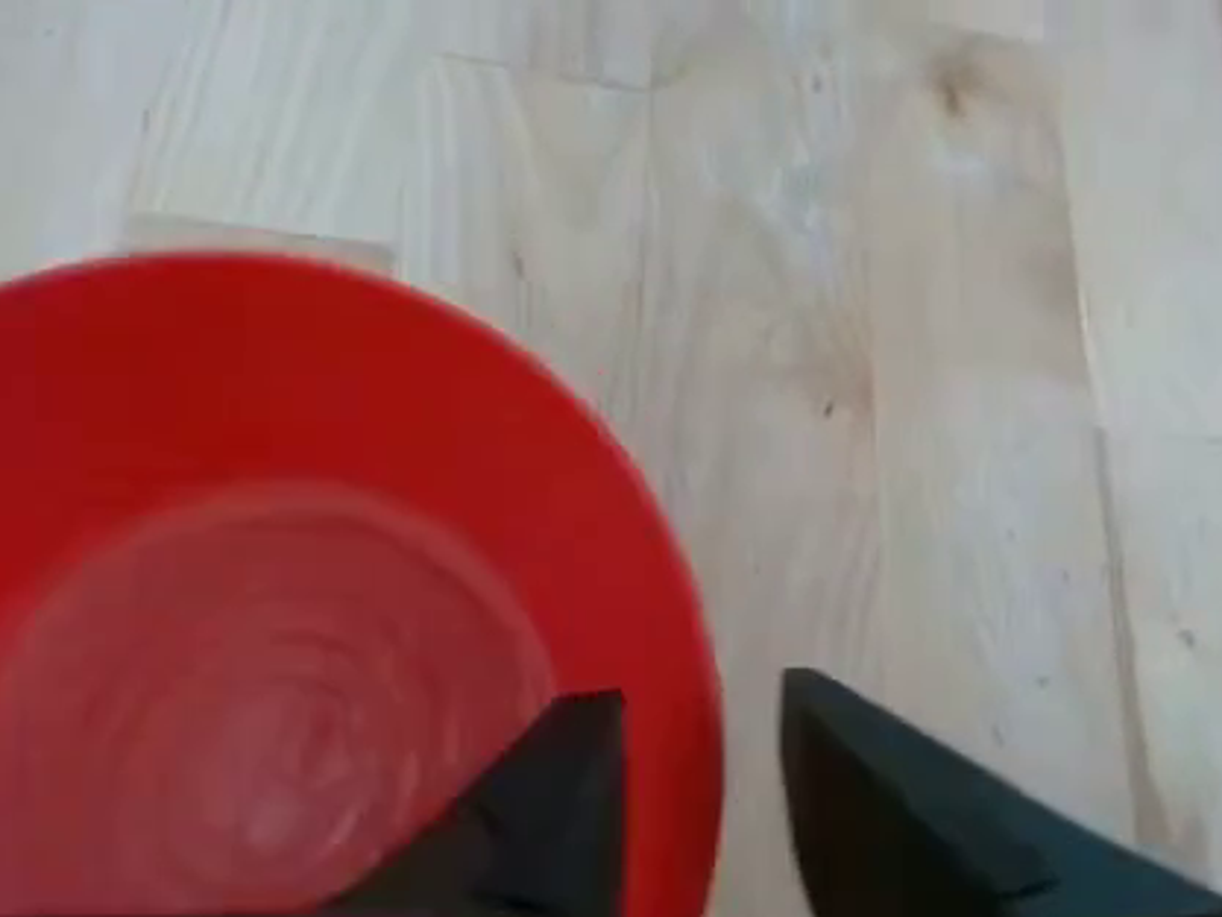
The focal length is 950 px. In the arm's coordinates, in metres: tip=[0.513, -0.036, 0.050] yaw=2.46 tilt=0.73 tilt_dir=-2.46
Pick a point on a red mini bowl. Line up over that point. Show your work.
Red mini bowl: at (162, 704)
Spot straight below the gripper: (693, 702)
Gap right in the picture: about -0.064 m
Gap up in the picture: about 0.003 m
Picture right, in the arm's axes = (cos(yaw), sin(yaw)) = (cos(2.46), sin(2.46)) = (-0.777, 0.630)
Picture up, in the arm's axes = (-sin(yaw), cos(yaw)) = (-0.630, -0.777)
Move = gap right * picture right + gap up * picture up = -0.064 * (-0.777, 0.630) + 0.003 * (-0.630, -0.777) = (0.048, -0.043) m
Goal = tip + move = (0.513, -0.036) + (0.048, -0.043) = (0.561, -0.079) m
Distance to move = sqrt(0.048^2 + (-0.043)^2) = 0.064 m
Lined up before the move (within 0.02 m)? 0.064 >= 0.02, so no
